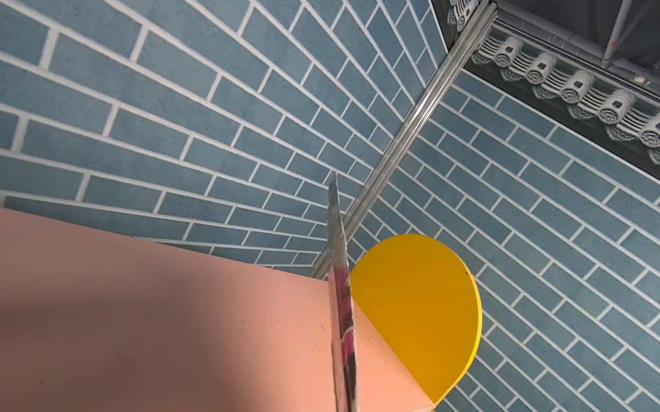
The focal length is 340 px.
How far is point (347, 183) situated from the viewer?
799mm

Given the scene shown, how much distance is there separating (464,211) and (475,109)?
0.696 ft

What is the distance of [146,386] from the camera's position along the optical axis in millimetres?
185

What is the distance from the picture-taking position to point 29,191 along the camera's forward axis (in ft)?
1.265

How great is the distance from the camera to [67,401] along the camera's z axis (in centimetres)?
15.7

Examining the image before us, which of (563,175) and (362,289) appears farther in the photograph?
(563,175)

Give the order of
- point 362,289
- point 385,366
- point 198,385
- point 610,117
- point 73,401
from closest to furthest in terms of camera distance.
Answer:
point 73,401, point 198,385, point 385,366, point 362,289, point 610,117

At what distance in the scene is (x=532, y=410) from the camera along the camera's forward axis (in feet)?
2.021

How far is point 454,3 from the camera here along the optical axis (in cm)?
70.0

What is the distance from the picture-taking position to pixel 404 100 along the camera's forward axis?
2.535 feet

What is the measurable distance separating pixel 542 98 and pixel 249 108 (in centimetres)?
58.3

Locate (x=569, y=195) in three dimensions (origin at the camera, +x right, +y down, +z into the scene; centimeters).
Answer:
(47.6, -1.7, 64.5)

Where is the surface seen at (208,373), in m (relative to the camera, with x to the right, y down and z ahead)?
(-0.080, 0.104, 0.217)

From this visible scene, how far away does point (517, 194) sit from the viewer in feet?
2.280

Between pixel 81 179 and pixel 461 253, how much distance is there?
67.3 centimetres

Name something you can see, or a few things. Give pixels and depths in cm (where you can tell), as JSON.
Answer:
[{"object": "seed bag", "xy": [341, 318]}, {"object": "shelf", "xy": [93, 333], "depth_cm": 19.6}]

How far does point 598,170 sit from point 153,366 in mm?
769

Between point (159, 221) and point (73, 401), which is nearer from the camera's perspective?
point (73, 401)
